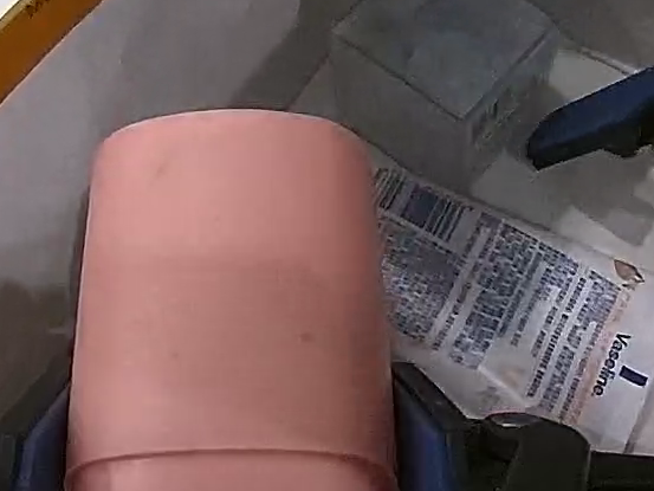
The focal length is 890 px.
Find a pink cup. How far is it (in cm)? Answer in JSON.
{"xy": [233, 411], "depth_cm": 11.7}
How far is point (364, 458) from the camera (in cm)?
11.7
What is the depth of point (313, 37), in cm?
25.9
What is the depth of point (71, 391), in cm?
13.0
